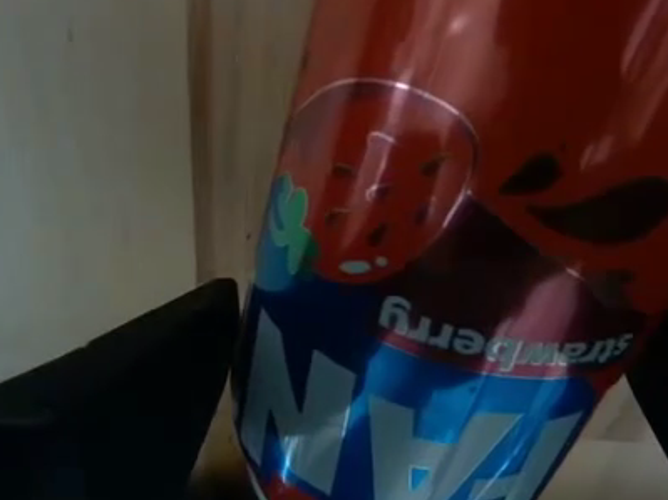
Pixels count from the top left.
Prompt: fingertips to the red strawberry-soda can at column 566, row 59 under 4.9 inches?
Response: yes

